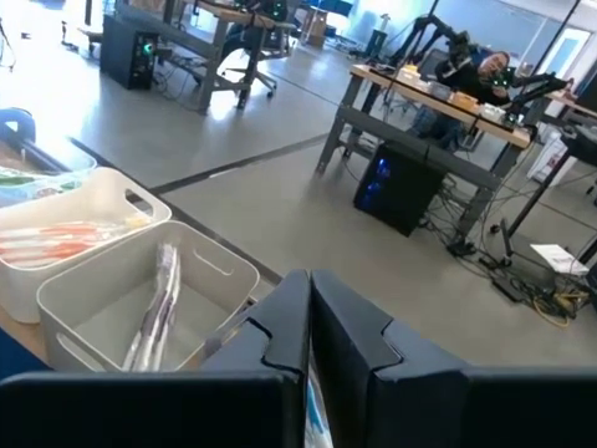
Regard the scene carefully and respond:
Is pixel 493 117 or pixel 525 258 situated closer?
pixel 493 117

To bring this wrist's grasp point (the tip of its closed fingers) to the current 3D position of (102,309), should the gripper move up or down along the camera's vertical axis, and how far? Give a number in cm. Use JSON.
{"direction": "down", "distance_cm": 7.7}

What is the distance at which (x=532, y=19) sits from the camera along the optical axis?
4.081 m

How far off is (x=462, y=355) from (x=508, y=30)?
3657mm

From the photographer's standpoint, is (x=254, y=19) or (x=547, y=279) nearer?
(x=547, y=279)

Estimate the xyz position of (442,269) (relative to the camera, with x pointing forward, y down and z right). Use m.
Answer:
(2.614, 0.287, 0.907)

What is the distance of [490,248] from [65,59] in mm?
3861

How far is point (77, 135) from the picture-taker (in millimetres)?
2442

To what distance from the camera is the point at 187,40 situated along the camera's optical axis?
3.271m

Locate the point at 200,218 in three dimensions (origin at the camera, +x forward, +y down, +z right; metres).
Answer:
(2.157, -0.030, -0.526)

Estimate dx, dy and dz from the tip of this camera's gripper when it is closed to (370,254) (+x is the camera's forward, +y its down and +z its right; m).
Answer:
(2.361, 0.166, 0.422)

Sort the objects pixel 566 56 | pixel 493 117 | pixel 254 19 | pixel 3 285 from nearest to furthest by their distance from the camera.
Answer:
pixel 3 285, pixel 493 117, pixel 254 19, pixel 566 56

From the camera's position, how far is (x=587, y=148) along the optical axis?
2582mm

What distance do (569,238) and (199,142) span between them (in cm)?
321.8

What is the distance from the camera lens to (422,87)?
2.762 metres

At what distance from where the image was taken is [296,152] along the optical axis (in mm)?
3356

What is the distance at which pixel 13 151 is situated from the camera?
0.619 meters

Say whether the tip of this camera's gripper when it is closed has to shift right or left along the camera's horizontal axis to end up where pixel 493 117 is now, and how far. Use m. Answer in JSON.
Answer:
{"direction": "right", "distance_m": 1.213}

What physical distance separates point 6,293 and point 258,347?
418 mm

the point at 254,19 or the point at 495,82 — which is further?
the point at 254,19

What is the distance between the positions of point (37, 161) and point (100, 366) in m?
0.428

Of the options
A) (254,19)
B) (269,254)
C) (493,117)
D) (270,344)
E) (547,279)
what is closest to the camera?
(270,344)

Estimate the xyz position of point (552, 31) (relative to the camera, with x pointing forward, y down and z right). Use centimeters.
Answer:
(403.4, -188.2, 248.9)

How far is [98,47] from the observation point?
3560 millimetres

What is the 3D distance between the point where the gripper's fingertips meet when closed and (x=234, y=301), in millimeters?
396

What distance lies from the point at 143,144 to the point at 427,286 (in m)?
1.991

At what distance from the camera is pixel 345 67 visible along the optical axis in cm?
546.8
